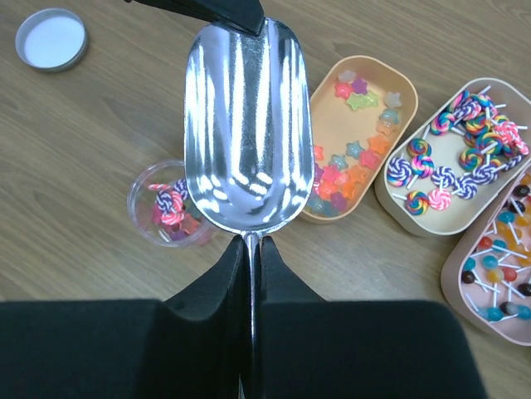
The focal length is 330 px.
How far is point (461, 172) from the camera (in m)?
0.366
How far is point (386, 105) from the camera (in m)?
0.384
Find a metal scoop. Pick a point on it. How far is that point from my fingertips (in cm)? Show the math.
Where the fingertips would meet: pixel (254, 244), depth: about 14.9 cm
Metal scoop: pixel (250, 149), depth: about 14.3 cm
Forward = object depth - fingertip depth = 14.3 - 14.9 = -0.6 cm
Right of the fingertips: about -0.2 cm
Down from the fingertips: about -4.2 cm
Distance = sqrt(forward^2 + right^2 + down^2) = sqrt((-0.6)^2 + (-0.2)^2 + (-4.2)^2) = 4.2 cm
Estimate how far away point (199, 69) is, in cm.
15.3
